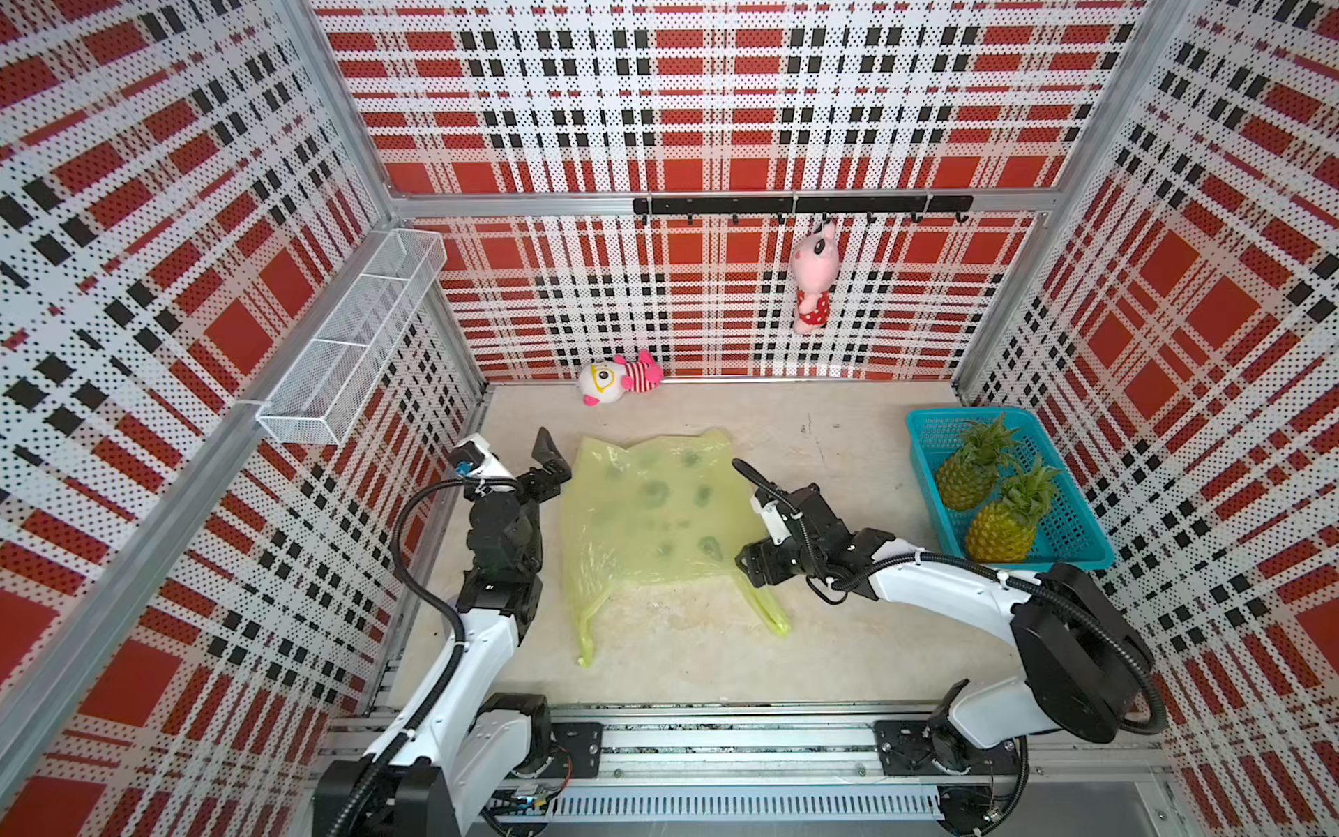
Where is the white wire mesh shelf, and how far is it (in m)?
(318, 397), 0.702 m
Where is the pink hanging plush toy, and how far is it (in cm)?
(813, 261), 92.3 cm
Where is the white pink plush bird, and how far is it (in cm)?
(600, 383), 114.2 cm
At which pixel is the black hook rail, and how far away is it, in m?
(734, 208), 0.899 m
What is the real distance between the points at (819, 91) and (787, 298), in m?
0.402
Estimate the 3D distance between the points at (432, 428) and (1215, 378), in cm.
131.2
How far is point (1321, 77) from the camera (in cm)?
55.1
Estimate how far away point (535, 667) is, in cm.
83.8
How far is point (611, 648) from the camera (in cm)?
84.8
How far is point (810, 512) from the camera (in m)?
0.678
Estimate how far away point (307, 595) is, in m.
0.735
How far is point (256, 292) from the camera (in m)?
0.659
